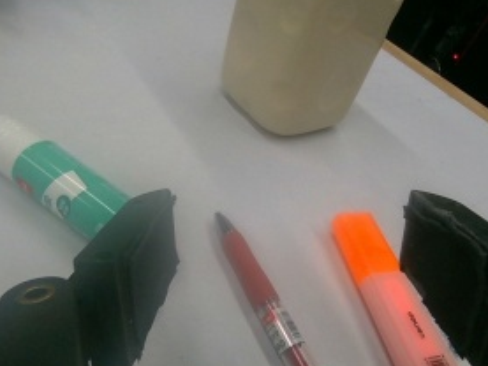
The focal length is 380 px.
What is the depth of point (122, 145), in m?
0.220
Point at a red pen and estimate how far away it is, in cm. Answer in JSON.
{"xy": [273, 319], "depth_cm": 15.8}
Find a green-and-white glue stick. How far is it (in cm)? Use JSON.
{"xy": [51, 180], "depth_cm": 16.0}
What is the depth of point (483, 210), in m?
0.276
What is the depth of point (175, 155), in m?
0.226
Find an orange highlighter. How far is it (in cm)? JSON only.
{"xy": [397, 312], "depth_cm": 16.9}
